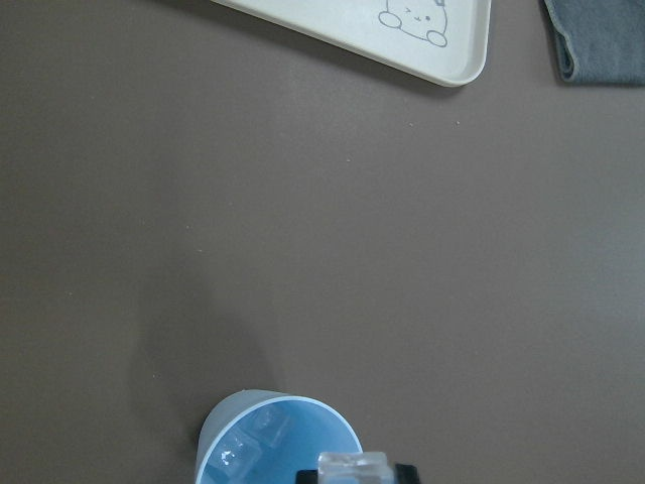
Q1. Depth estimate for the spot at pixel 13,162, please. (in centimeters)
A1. about 25.5 cm

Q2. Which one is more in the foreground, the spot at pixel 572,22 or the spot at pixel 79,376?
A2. the spot at pixel 79,376

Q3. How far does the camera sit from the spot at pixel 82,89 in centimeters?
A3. about 27.2 cm

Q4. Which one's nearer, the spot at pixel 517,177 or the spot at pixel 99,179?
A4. the spot at pixel 99,179

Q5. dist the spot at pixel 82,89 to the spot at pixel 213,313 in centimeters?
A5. about 15.1 cm

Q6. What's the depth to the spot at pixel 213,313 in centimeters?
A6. about 28.2 cm

